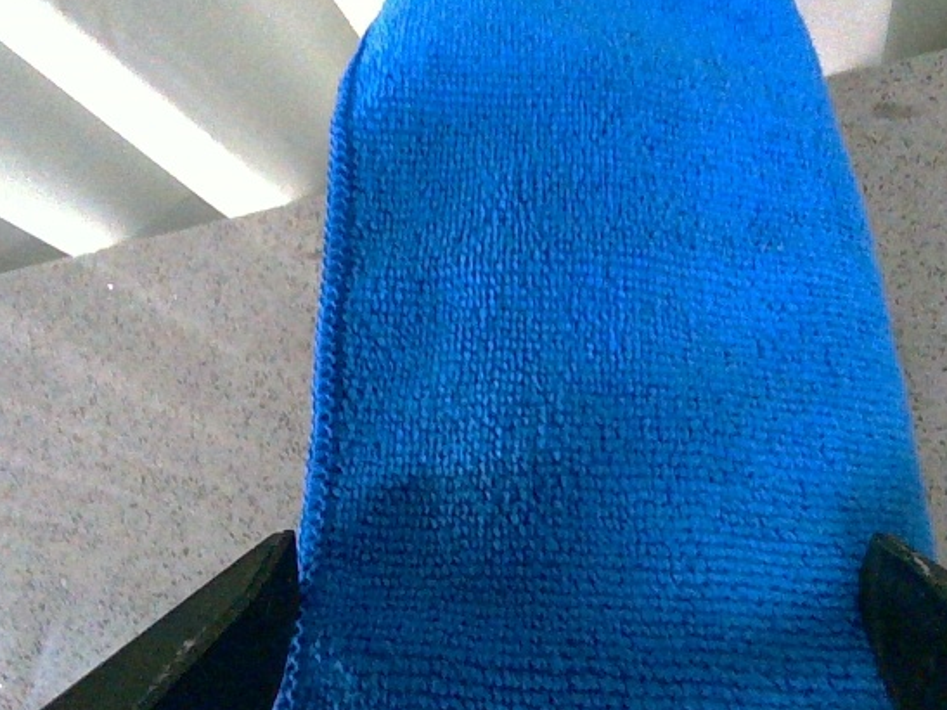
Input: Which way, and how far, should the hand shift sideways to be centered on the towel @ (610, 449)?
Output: right 0.6 cm
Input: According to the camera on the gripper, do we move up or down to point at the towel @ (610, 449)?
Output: up
